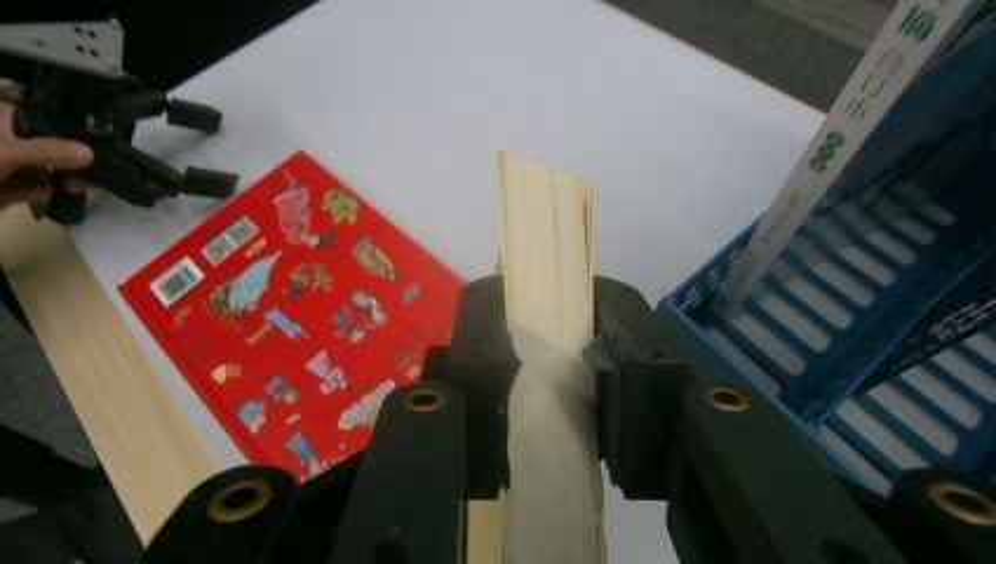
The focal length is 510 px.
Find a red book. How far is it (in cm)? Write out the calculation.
Position in the image: (292, 304)
Edge pixels: (203, 396), (409, 237)
Size in the image = √((409 - 203)² + (396 - 237)²) = 260 px
Physical size ≈ 17.3 cm
Distance from the camera = focal length · physical size / size in the image = 510 · 17.3 / 260 = 33.9 cm
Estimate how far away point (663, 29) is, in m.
1.421
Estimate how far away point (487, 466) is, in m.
0.076
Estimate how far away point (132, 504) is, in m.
0.334
